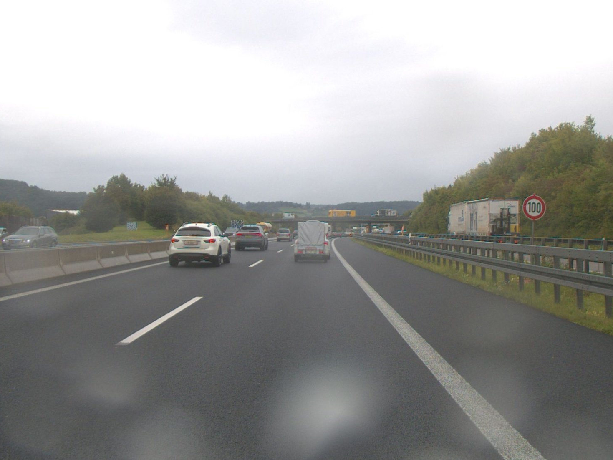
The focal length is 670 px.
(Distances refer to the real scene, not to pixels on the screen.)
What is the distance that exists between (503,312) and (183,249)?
15.0 metres

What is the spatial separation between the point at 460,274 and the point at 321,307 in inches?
390

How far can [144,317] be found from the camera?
1158 cm

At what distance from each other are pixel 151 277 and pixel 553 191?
54.0 metres

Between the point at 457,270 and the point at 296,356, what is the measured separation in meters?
16.3

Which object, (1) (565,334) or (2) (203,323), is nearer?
(1) (565,334)

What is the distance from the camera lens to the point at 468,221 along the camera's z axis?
208ft

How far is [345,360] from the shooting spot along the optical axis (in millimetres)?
7889

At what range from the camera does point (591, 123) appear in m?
71.5

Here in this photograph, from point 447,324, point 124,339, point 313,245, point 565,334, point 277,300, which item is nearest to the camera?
point 124,339

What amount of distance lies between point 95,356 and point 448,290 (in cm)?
1116

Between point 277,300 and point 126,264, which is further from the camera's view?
point 126,264

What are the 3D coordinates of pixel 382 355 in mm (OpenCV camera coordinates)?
(925, 1470, 8254)

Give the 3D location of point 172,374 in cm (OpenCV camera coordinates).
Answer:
(-141, 145, 716)

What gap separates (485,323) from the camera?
1108 centimetres

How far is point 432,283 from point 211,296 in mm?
7086

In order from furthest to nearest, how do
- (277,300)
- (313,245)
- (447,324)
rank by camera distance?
1. (313,245)
2. (277,300)
3. (447,324)

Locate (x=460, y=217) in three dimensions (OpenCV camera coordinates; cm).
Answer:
(1538, -123, 6693)

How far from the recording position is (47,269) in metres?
19.0

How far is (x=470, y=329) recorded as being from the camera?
34.1ft

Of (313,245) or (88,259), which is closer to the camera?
(88,259)

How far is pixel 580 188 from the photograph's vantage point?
56.2 metres

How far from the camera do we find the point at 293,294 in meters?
16.0
